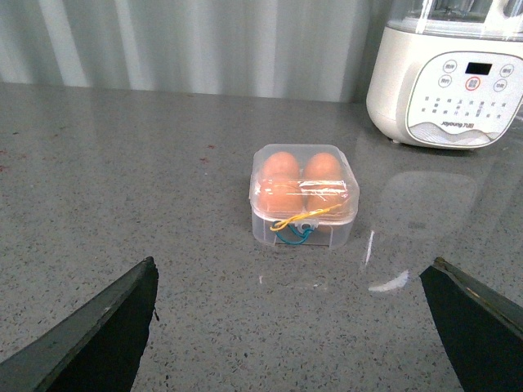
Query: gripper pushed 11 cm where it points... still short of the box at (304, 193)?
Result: Yep
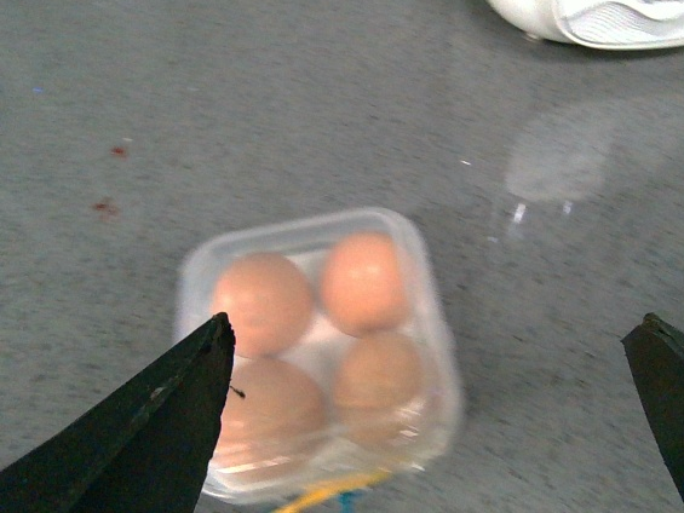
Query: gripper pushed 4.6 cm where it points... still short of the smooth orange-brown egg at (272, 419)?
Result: Nope
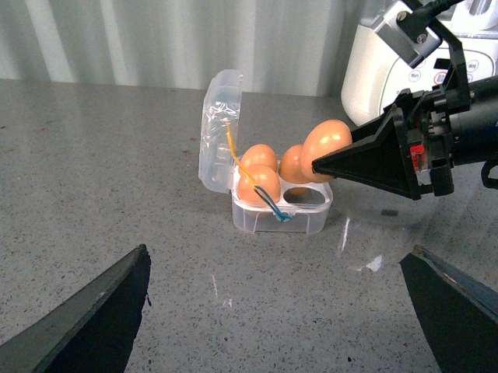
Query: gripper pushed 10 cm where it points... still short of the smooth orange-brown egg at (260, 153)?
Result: Yep
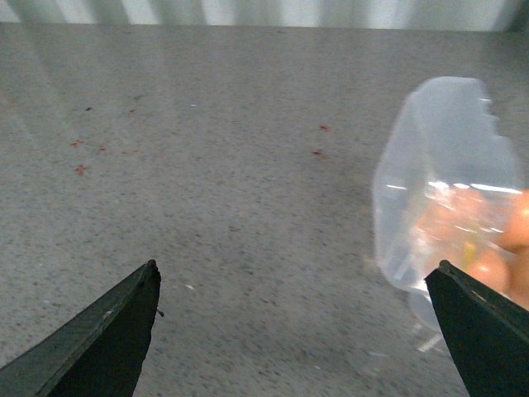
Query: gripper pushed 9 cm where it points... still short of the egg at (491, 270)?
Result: Nope
